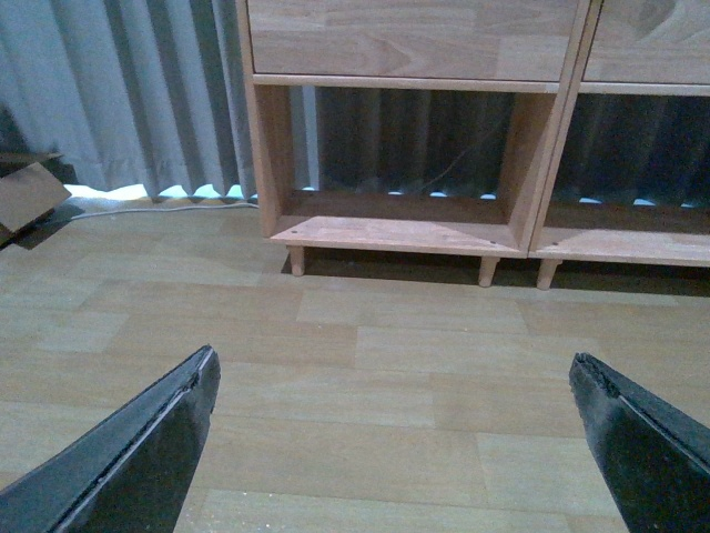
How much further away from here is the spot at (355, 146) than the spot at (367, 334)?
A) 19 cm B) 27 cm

B)

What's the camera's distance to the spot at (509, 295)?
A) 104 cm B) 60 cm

A)

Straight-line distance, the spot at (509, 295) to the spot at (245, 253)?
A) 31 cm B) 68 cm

B)

